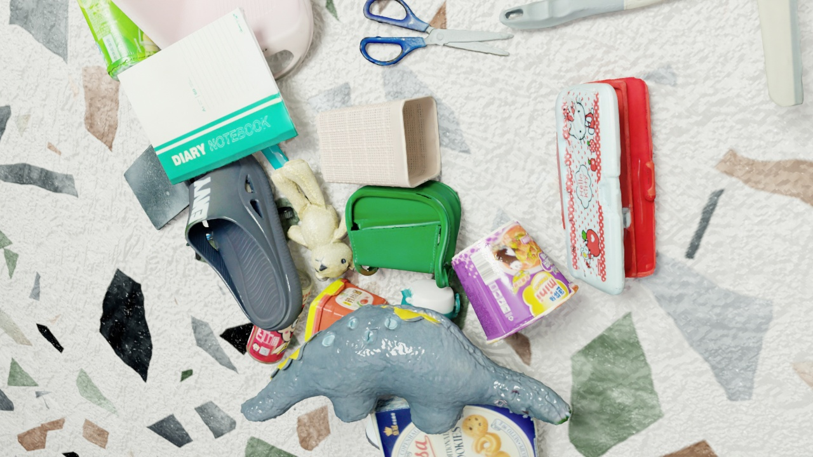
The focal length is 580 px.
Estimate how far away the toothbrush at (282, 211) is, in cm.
79.3
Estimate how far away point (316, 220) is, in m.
0.678
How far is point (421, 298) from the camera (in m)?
0.679
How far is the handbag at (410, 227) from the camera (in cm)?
66.9
